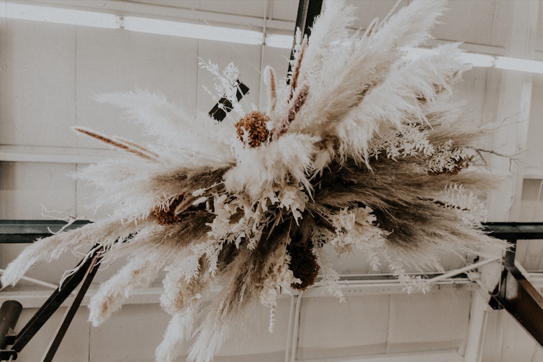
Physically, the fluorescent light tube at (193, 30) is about 4.0 feet in length.
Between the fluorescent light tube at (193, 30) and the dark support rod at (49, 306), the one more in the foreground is the dark support rod.
